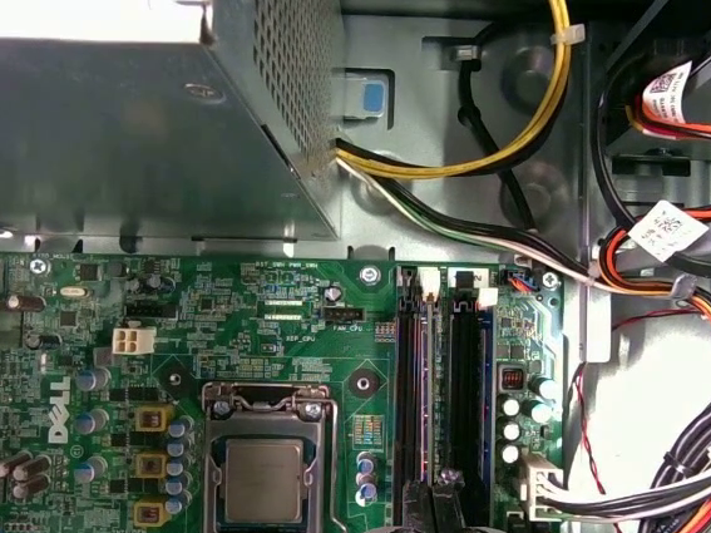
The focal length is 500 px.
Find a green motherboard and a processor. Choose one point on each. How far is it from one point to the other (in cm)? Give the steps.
Green motherboard: at (252, 315), depth ≈ 19.9 cm
Processor: at (265, 482), depth ≈ 19.2 cm
Gap in the image plane ≈ 6.5 cm
Depth gap = 19.9 - 19.2 = 0.7 cm
Straight-line distance = √(gap in the image plane² + depth gap²) = √(6.5² + 0.7²) = 6.5 cm
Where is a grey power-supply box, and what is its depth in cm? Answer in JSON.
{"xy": [152, 139], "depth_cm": 9.3}
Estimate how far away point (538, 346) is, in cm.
20.1
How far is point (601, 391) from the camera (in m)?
0.216
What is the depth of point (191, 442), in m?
0.195
